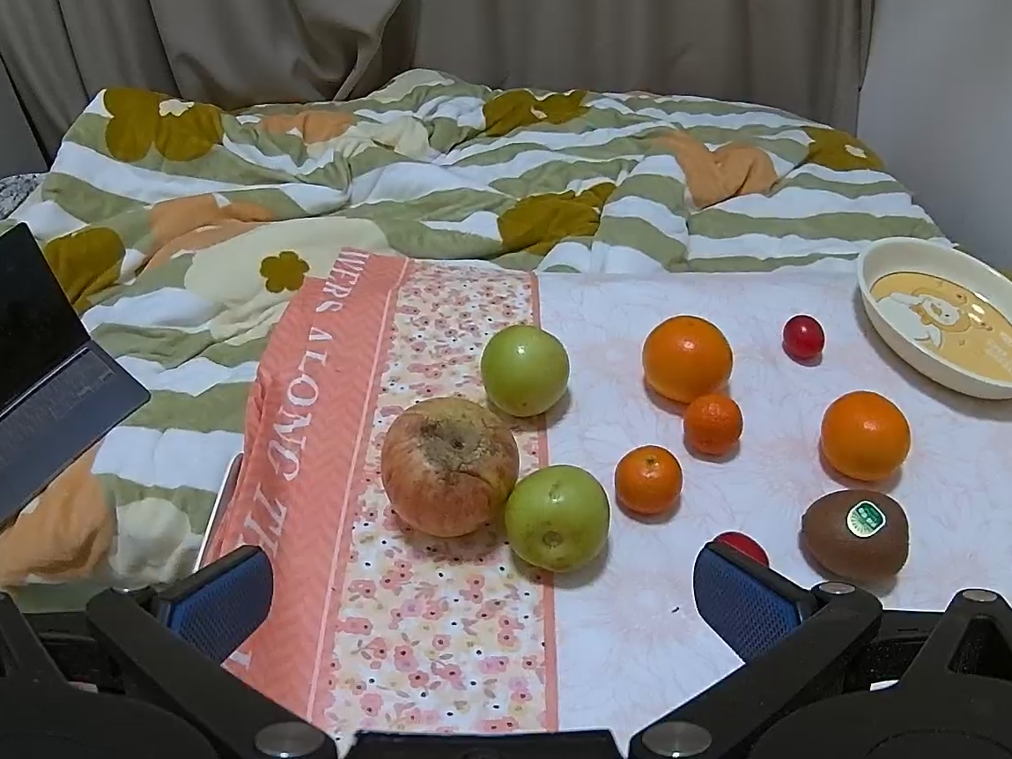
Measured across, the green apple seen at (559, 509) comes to 2 inches.
